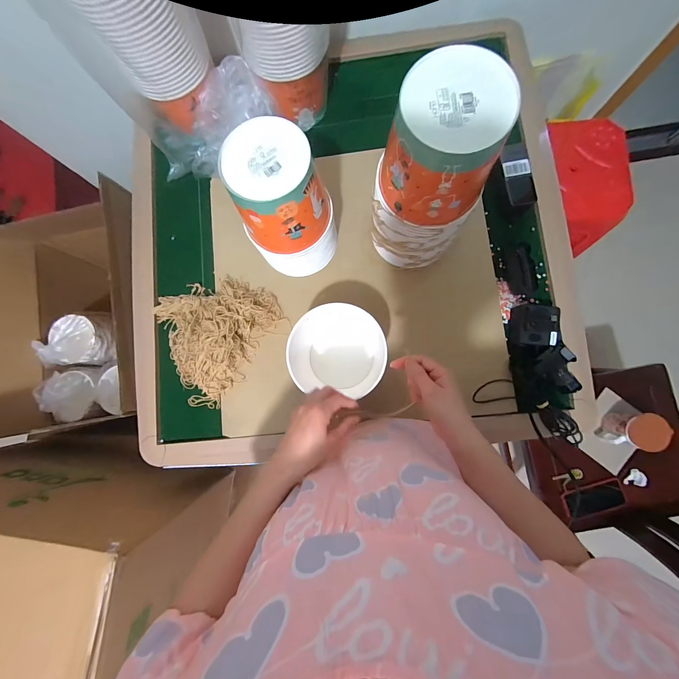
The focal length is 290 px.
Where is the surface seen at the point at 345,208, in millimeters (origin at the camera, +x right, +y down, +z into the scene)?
(13, -295, 658)

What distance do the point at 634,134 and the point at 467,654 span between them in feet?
9.203

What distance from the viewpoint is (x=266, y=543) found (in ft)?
0.897

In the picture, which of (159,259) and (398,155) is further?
(159,259)

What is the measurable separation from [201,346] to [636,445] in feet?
3.752

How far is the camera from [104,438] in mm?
1188

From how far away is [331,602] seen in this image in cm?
21.1

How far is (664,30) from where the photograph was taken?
0.851 metres

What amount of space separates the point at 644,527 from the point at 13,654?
1.379 metres

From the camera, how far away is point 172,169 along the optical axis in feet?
2.206

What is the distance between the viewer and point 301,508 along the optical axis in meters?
0.302

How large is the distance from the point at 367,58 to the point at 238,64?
0.995 ft

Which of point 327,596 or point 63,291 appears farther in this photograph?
point 63,291

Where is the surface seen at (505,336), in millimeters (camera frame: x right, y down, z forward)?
(337, -5, 594)

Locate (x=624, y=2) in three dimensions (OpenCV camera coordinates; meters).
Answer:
(0.754, -0.890, 0.772)

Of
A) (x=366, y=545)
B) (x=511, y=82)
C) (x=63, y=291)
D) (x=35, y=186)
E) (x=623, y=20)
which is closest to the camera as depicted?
(x=366, y=545)

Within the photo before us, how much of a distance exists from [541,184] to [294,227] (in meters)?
0.551

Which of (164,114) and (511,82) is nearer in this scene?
(511,82)

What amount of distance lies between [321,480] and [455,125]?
43.6 cm

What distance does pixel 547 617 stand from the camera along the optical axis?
0.194 m

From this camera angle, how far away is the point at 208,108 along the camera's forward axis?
580 millimetres

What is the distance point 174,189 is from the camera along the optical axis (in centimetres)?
68.2

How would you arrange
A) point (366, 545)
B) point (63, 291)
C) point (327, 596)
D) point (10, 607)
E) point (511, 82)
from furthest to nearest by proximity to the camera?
point (63, 291) > point (10, 607) > point (511, 82) > point (366, 545) > point (327, 596)
